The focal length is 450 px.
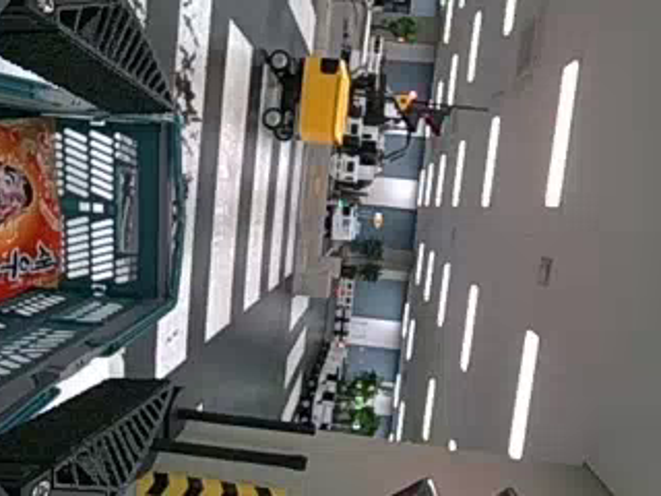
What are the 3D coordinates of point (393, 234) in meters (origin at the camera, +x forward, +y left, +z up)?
(14.015, -1.978, 0.421)

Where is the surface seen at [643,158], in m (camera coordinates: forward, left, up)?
(2.665, -1.916, 0.551)

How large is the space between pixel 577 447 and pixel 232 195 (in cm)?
307.6

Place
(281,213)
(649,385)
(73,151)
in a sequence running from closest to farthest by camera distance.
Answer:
(73,151) < (649,385) < (281,213)

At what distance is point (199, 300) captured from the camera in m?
3.041

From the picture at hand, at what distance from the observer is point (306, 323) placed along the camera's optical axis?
8767 mm

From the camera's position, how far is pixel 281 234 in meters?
5.523

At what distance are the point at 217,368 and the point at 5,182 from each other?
3463 mm

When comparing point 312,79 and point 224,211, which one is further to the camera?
point 312,79

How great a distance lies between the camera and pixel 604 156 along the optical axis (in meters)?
3.133

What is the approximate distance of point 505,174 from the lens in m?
5.519

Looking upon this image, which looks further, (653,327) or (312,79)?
(312,79)

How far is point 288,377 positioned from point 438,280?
13.019 feet

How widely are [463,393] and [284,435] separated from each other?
4.077 m

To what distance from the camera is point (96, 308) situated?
0.434 m

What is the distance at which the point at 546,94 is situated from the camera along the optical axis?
447.1cm

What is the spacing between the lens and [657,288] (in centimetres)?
239.7

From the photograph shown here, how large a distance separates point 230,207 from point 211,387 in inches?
55.50

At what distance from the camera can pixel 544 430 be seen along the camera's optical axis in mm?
3594

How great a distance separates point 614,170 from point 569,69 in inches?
55.03

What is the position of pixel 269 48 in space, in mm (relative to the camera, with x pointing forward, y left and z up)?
(4072, 553, 1817)

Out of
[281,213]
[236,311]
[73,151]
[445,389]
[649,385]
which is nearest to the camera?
[73,151]

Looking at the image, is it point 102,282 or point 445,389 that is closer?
point 102,282
